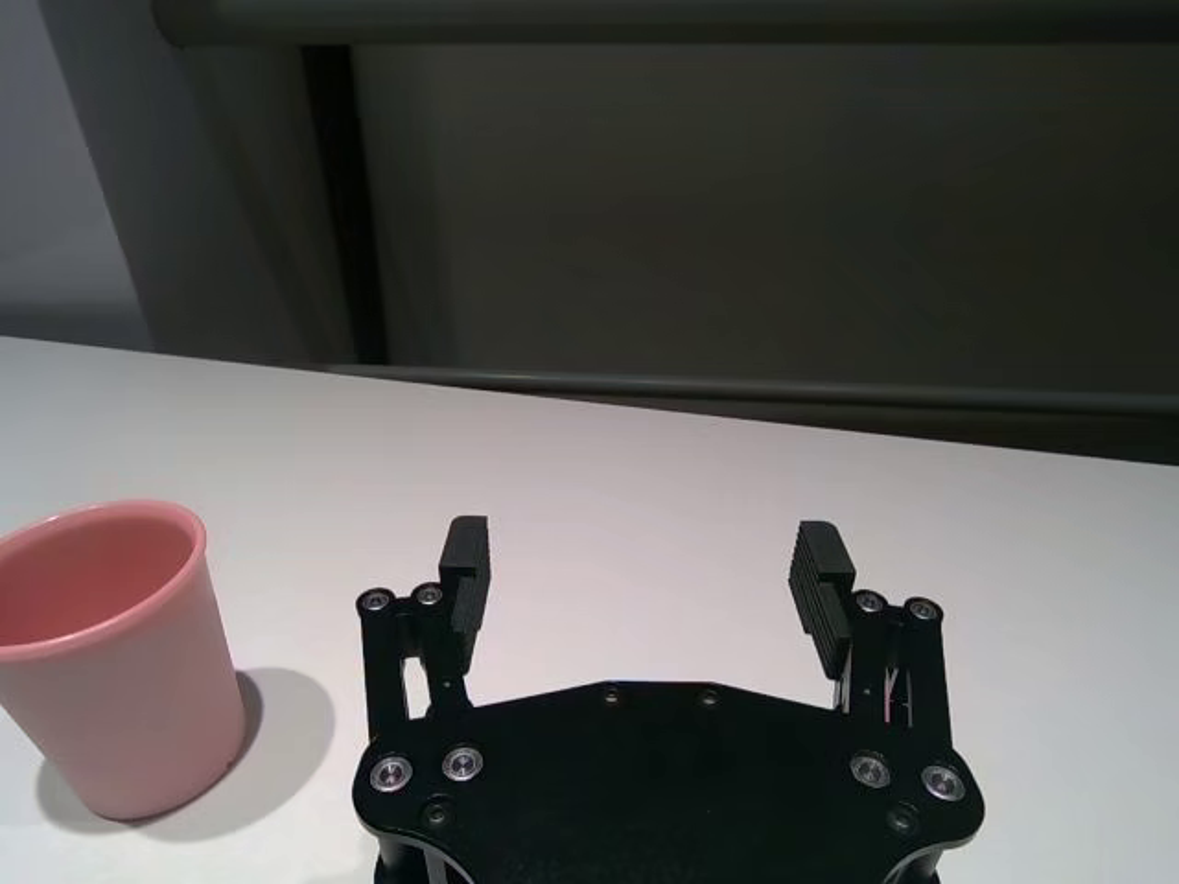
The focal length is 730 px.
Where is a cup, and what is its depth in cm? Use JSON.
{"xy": [116, 667], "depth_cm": 19.4}
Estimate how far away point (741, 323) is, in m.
0.929
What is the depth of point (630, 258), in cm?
90.1
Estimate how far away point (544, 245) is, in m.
0.906
